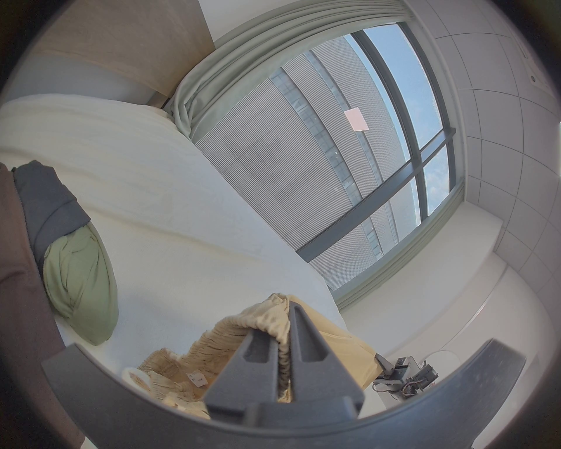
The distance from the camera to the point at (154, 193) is 30 cm.
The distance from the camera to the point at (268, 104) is 85 cm.
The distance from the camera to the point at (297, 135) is 99 cm.
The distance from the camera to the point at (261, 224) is 94 cm.
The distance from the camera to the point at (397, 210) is 137 cm.
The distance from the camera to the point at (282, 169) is 110 cm.
